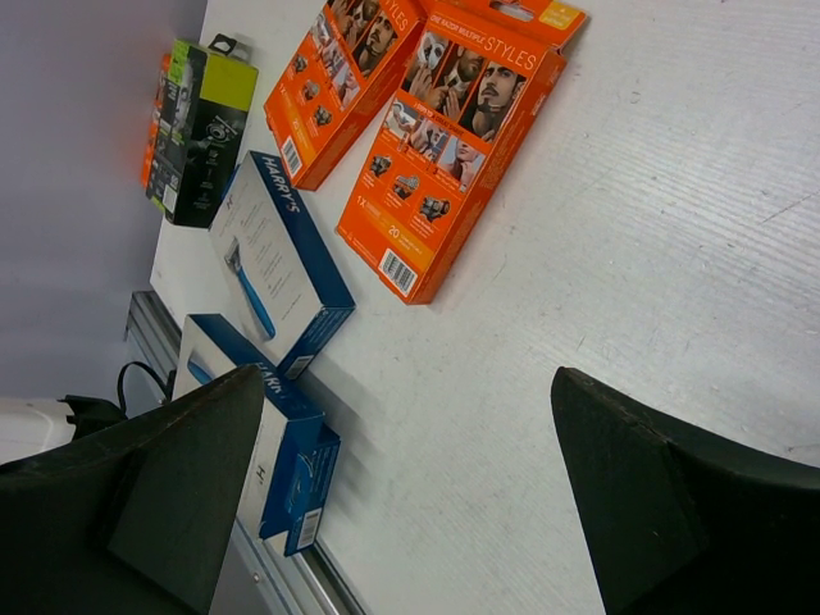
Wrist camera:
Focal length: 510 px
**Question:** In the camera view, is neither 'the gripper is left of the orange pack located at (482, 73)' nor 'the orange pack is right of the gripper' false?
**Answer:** Yes.

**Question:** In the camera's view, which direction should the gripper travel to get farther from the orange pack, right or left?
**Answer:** Left.

